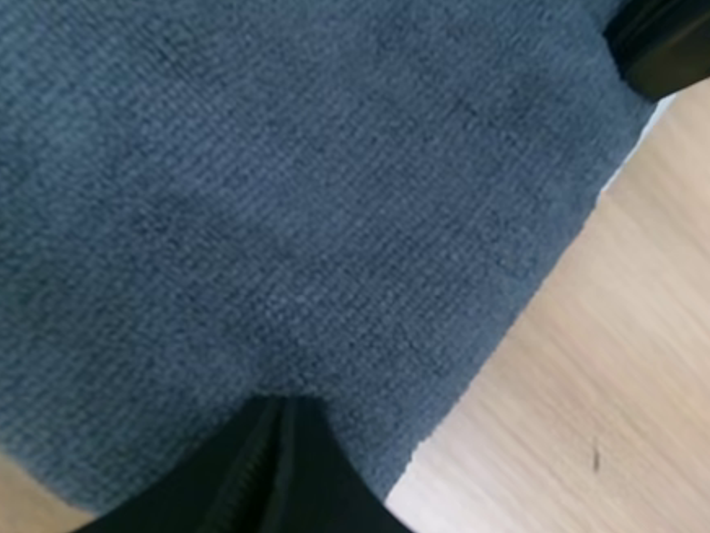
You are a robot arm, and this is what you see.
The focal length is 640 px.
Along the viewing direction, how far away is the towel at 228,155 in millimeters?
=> approx. 120 mm
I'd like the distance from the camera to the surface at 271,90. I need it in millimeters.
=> approx. 126 mm
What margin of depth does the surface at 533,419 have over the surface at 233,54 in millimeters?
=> approx. 23 mm
